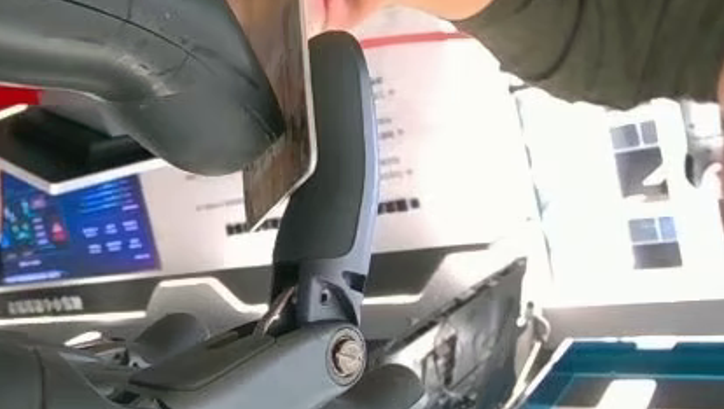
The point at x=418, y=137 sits 22.2 feet from the camera.
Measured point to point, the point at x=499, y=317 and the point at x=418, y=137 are 9.6 feet apart.
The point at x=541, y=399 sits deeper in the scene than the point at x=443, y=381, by 3.2 feet.
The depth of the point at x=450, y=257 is 22.2 feet.
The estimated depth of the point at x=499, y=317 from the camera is 13.4 feet.
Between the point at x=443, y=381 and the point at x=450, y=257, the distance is 10.1 feet.
